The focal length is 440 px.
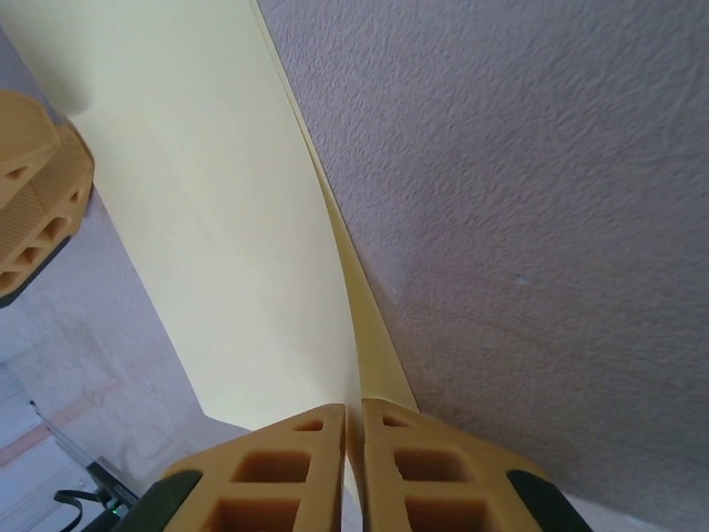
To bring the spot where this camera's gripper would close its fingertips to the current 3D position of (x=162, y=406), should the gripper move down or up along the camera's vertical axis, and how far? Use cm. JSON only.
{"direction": "down", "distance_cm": 3.8}

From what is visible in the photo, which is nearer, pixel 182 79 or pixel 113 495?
pixel 182 79

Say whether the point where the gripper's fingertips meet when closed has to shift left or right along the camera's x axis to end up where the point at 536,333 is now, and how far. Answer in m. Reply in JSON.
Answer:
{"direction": "right", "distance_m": 0.029}

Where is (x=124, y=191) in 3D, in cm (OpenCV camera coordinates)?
(-7.0, -2.2, 13.3)

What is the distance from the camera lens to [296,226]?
0.092 meters

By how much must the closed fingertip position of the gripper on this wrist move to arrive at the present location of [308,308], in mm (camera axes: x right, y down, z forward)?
(-11, -23, 9)

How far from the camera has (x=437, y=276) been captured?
0.076 meters

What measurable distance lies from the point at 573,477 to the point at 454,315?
0.121ft

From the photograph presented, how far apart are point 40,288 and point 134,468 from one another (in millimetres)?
180

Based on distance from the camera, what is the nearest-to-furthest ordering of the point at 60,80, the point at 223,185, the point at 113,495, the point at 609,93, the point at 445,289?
the point at 609,93
the point at 445,289
the point at 223,185
the point at 60,80
the point at 113,495

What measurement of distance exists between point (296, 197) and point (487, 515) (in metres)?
0.063

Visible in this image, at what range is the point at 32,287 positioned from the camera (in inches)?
10.67

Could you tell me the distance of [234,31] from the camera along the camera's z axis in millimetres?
78

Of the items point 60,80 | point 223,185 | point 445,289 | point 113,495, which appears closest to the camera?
point 445,289

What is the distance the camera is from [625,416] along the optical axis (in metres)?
0.067

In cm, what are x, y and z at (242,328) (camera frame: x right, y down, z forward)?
(-3.2, 1.9, 12.7)

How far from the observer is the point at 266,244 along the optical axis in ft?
0.333

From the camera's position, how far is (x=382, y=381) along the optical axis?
9.6cm

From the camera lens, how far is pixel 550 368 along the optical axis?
71 millimetres

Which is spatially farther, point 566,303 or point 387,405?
point 387,405

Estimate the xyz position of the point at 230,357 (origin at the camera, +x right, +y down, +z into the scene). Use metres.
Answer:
(-0.039, 0.030, 0.141)

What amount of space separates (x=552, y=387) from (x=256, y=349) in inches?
3.27

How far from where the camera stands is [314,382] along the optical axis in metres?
0.115

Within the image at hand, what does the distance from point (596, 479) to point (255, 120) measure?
0.297 feet

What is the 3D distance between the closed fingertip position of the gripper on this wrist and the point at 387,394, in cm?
0.9

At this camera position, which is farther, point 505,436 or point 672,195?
point 505,436
